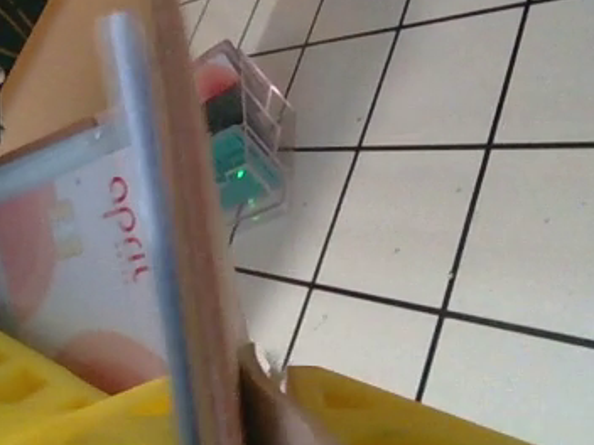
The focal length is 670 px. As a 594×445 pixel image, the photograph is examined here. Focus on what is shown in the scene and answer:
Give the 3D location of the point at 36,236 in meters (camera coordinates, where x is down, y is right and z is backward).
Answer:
(0.003, -0.055, -0.137)

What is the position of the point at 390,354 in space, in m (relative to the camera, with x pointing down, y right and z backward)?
(0.072, 0.051, -0.383)

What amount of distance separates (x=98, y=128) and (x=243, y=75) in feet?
1.260

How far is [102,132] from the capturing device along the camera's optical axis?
12.2 cm

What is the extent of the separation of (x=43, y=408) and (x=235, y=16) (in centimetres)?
60.0

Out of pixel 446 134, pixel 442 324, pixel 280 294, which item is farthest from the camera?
pixel 280 294

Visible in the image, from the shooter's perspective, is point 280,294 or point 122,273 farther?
point 280,294

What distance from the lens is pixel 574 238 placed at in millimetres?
339

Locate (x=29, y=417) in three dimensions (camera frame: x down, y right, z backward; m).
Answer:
(0.034, -0.047, -0.117)

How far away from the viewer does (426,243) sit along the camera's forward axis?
397mm

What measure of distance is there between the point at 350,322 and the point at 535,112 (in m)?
0.161

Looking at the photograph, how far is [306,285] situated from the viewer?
17.62 inches

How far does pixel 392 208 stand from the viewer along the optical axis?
0.424 m

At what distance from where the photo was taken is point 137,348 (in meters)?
0.125

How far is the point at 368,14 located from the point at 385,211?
0.180 meters

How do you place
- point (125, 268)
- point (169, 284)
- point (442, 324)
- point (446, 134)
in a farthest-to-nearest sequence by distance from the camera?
1. point (446, 134)
2. point (442, 324)
3. point (125, 268)
4. point (169, 284)

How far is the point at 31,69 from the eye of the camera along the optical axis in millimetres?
779

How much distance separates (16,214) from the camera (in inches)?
5.49

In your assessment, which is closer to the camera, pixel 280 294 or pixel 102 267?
pixel 102 267

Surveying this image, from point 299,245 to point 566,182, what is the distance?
18.1cm

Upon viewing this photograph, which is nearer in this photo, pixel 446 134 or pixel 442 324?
pixel 442 324

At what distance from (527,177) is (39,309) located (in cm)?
29.4

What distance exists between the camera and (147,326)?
0.123 meters
